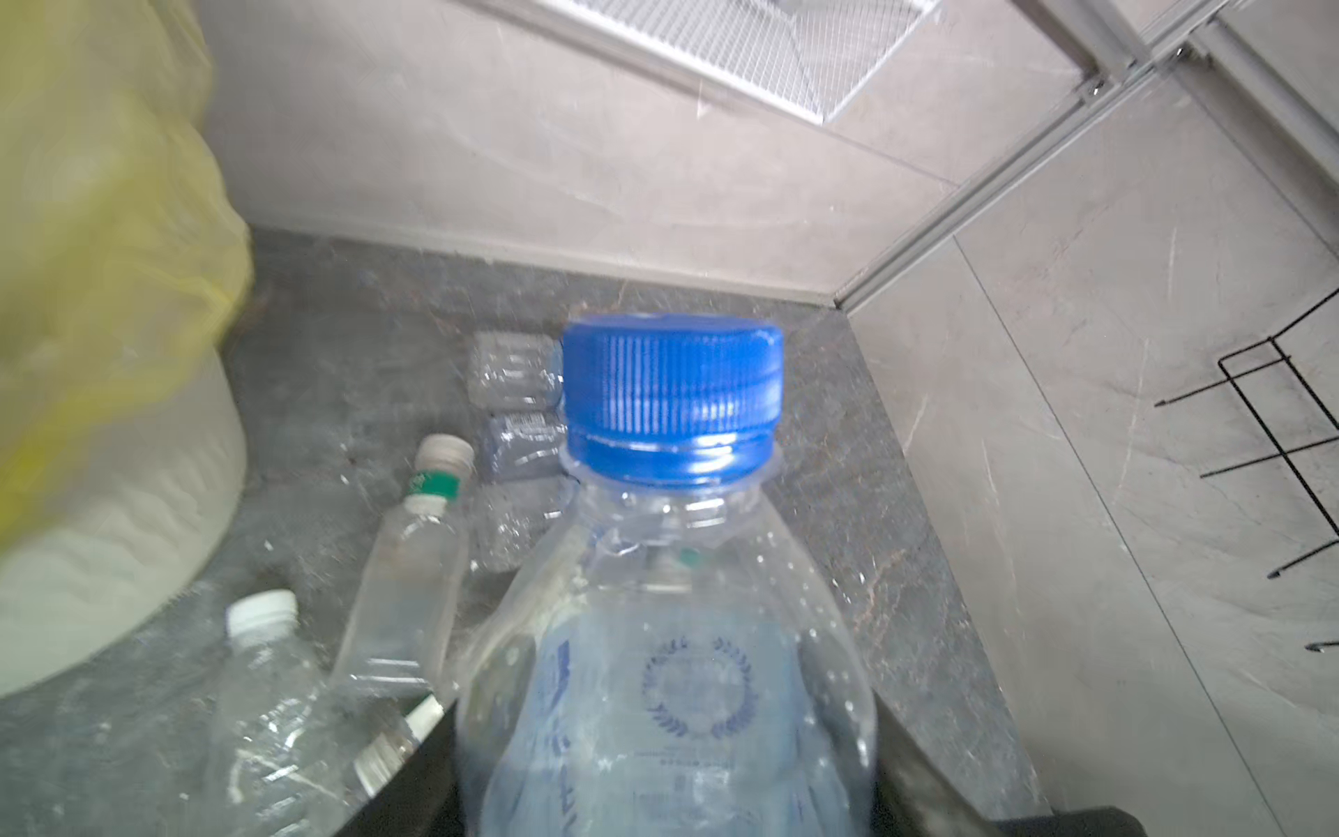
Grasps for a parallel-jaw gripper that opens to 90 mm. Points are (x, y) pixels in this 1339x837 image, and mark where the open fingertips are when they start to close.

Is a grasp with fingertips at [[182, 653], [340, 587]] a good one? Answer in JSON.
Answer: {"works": false, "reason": "blocked"}

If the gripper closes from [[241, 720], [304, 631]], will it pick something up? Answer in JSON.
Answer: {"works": false, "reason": "slips"}

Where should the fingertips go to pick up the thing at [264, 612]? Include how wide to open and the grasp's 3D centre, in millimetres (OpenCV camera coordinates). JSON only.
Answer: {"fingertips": [[234, 661], [298, 580]], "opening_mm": 48, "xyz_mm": [-256, 133, 299]}

